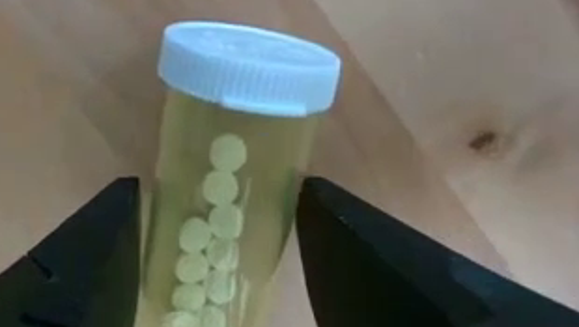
Work out how far the yellow vial at (x=225, y=223) is from the camera's viewpoint. Round it. Its depth is about 4 inches.
Work out how far the spot at (x=211, y=73) is from the camera's viewpoint. Round it. Its depth is about 3 inches.
Work out how far the spot at (x=68, y=86) is from the camera's viewpoint. Round it. Its depth is about 4 inches.
Work out how far the spot at (x=419, y=178) is from the camera's viewpoint. Round it. Its depth is about 4 inches.
Work out how far the spot at (x=415, y=225) is from the camera's viewpoint. Round it. Its depth is about 5 inches.
Work out how far the spot at (x=116, y=312) is from the camera's viewpoint. Round it. Its depth is about 3 inches.
